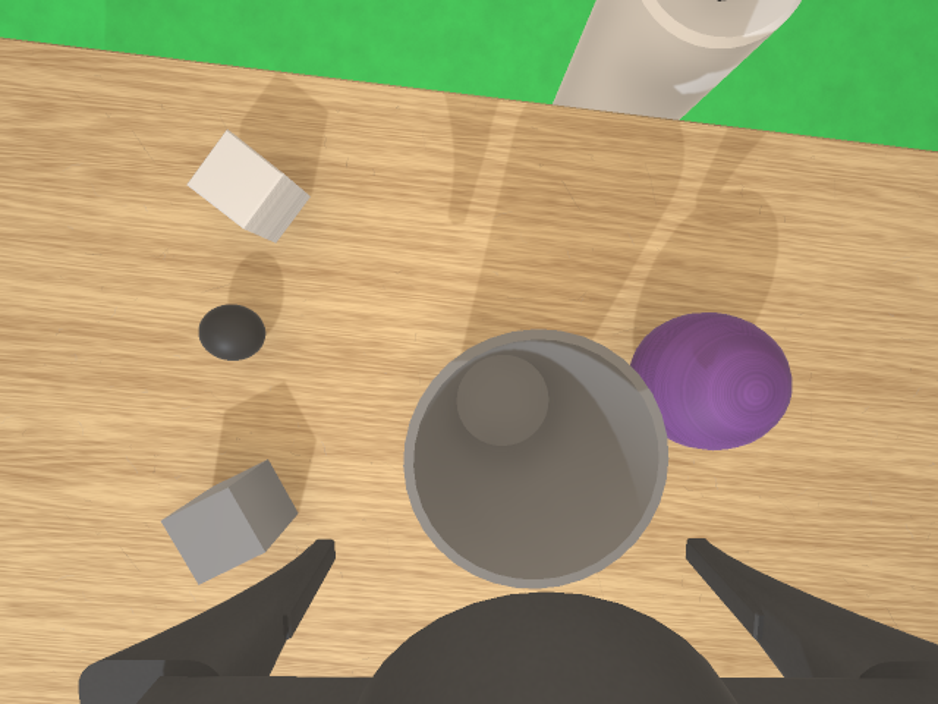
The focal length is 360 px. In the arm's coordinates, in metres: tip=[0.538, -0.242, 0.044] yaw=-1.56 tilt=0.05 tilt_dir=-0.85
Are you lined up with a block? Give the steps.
Block: pixel (230, 522)
Spot straight below the gripper: (490, 461)
Offset right in the picture ~ -0.120 m
Offset up in the picture ~ -0.022 m
Picture right, in the arm's axes = (cos(yaw), sin(yaw)) = (cos(-1.56), sin(-1.56)) = (0.011, -1.000)
Picture up, in the arm's axes = (-sin(yaw), cos(yaw)) = (1.000, 0.011)
Move = offset right * picture right + offset up * picture up = -0.120 * (0.011, -1.000) + (-0.022) * (1.000, 0.011) = (-0.023, 0.120) m
New position = tip + move = (0.538, -0.242) + (-0.023, 0.120) = (0.515, -0.122) m
Distance to move = sqrt((-0.023)**2 + 0.120**2) = 0.122 m
Lined up (within 0.02 m)? 0.122 >= 0.02, so no
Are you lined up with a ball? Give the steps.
Ball: pixel (714, 379)
Spot straight below the gripper: (490, 461)
Offset right in the picture ~ 0.085 m
Offset up in the picture ~ 0.046 m
Picture right, in the arm's axes = (cos(yaw), sin(yaw)) = (cos(-1.56), sin(-1.56)) = (0.011, -1.000)
Picture up, in the arm's axes = (-sin(yaw), cos(yaw)) = (1.000, 0.011)
Move = offset right * picture right + offset up * picture up = 0.085 * (0.011, -1.000) + 0.046 * (1.000, 0.011) = (0.047, -0.084) m
New position = tip + move = (0.538, -0.242) + (0.047, -0.084) = (0.585, -0.326) m
Distance to move = sqrt(0.047**2 + (-0.084)**2) = 0.096 m
Lined up (within 0.02 m)? 0.096 >= 0.02, so no
